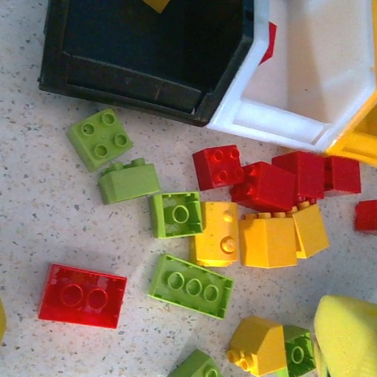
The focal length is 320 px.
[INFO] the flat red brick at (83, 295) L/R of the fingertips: left
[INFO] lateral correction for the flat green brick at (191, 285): right
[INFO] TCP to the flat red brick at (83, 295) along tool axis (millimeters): 76
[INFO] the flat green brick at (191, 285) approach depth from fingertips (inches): 4.5
